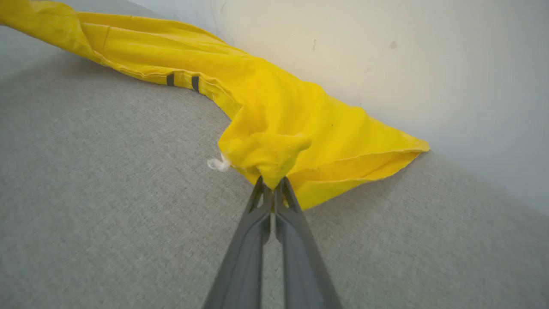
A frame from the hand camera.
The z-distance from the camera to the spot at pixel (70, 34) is 22 centimeters.
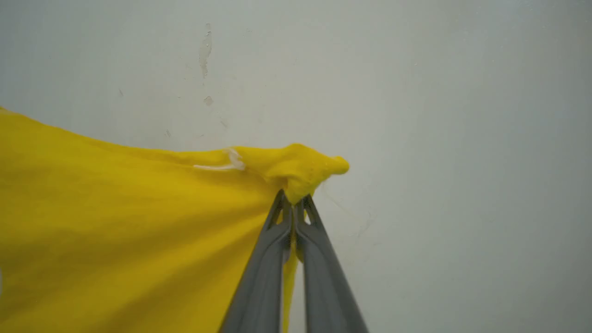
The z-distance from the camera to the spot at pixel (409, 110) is 37 centimeters.
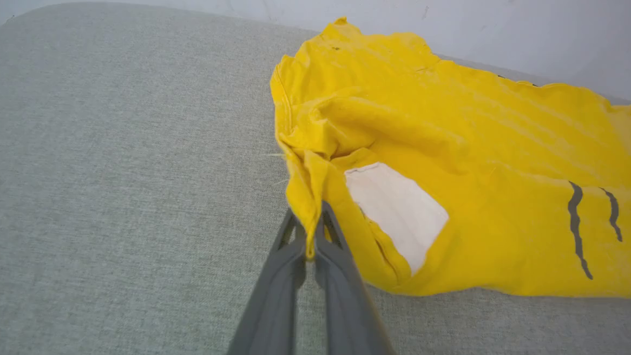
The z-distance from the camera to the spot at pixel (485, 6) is 41 centimeters.
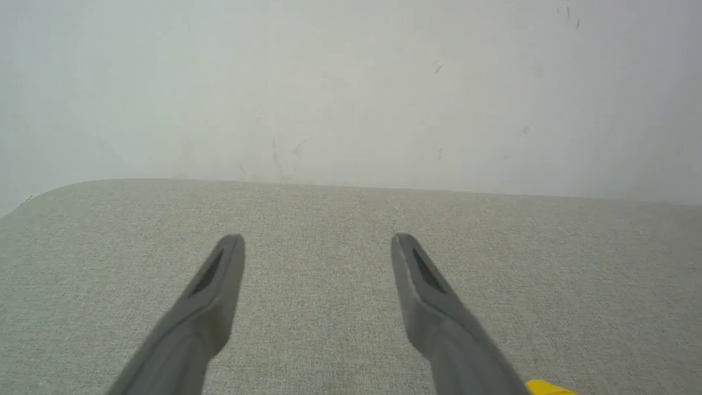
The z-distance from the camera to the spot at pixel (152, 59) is 51 centimeters.
